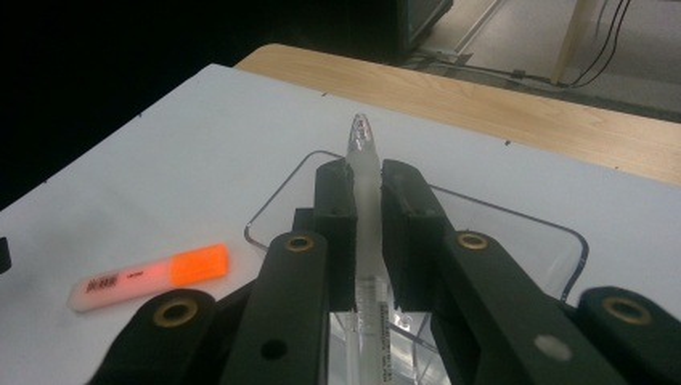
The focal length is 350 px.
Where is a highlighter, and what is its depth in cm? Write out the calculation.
Position in the image: (151, 278)
Edges: (69, 298), (228, 258)
Apparent size = √((228 − 69)² + (298 − 258)²) = 164 px
Actual size ≈ 12.1 cm
Depth = focal length × actual size / apparent size = 350 × 12.1 / 164 = 25.8 cm
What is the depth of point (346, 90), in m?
0.428
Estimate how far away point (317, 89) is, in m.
0.439
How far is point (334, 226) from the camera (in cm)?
8.2
